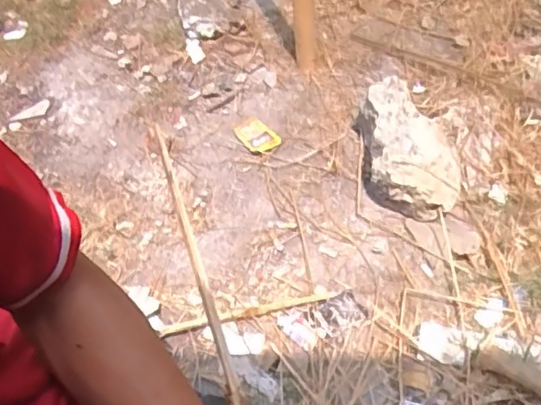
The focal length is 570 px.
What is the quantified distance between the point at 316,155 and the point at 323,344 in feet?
1.355

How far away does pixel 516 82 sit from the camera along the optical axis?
1232mm

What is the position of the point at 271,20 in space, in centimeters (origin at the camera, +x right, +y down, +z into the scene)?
(0.4, -46.5, 146.3)

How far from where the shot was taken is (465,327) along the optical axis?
2.960ft

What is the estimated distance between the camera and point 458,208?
105.9 centimetres

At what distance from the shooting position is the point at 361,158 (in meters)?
1.147

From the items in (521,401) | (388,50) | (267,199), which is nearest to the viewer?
(521,401)

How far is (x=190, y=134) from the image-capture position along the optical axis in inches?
48.67

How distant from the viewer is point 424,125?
1.107 m

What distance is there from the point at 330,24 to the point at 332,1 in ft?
0.420

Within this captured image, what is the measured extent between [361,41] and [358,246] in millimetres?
623

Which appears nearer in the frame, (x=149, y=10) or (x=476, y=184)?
(x=476, y=184)

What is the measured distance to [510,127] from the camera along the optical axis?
3.804ft

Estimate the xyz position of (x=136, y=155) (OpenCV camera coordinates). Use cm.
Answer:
(-28.0, -9.9, 119.7)

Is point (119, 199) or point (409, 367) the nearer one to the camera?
point (409, 367)

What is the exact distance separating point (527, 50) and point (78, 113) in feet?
3.341

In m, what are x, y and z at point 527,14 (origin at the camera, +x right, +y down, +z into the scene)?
(0.609, -0.447, 1.358)

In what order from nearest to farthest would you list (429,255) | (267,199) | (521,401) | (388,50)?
(521,401) → (429,255) → (267,199) → (388,50)

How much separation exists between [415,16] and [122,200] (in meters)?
0.854

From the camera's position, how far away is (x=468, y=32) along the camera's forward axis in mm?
1334

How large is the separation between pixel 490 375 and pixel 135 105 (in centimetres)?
90.3

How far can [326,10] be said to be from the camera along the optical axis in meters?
1.458

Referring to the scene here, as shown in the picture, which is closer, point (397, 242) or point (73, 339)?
point (73, 339)
